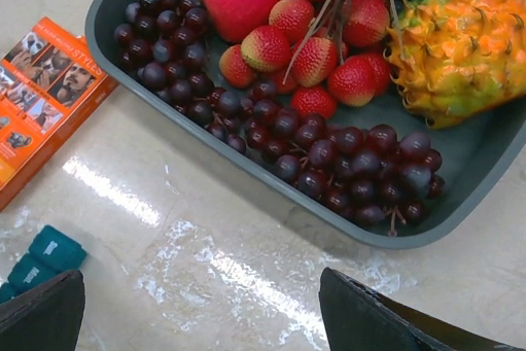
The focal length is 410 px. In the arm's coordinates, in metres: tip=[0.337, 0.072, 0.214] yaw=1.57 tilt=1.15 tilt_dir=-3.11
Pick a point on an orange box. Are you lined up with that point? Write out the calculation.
Orange box: pixel (9, 125)
Going straight down, the gripper lands at: (224, 315)
Error right in the image ≈ -0.195 m
Error up in the image ≈ 0.173 m
Image right, in the arm's axes = (cos(yaw), sin(yaw)) = (cos(1.57), sin(1.57)) = (0.001, 1.000)
Image up, in the arm's axes = (-sin(yaw), cos(yaw)) = (-1.000, 0.001)
Move = error right × image right + error up × image up = -0.195 × (0.001, 1.000) + 0.173 × (-1.000, 0.001) = (-0.173, -0.195) m
Goal = tip + move = (0.337, 0.072) + (-0.173, -0.195) = (0.164, -0.123) m
Distance to move = √((-0.173)² + (-0.195)²) = 0.261 m
Lined up (within 0.02 m)? 0.261 ≥ 0.02, so no
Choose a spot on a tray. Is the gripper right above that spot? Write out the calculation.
Tray: pixel (479, 148)
Going straight down, the gripper lands at: (224, 315)
Error right in the image ≈ 0.217 m
Error up in the image ≈ 0.132 m
Image right, in the arm's axes = (cos(yaw), sin(yaw)) = (cos(1.57), sin(1.57)) = (0.001, 1.000)
Image up, in the arm's axes = (-sin(yaw), cos(yaw)) = (-1.000, 0.001)
Move = error right × image right + error up × image up = 0.217 × (0.001, 1.000) + 0.132 × (-1.000, 0.001) = (-0.132, 0.217) m
Goal = tip + move = (0.337, 0.072) + (-0.132, 0.217) = (0.205, 0.289) m
Distance to move = √((-0.132)² + 0.217²) = 0.254 m
Lined up (within 0.02 m)? 0.254 ≥ 0.02, so no
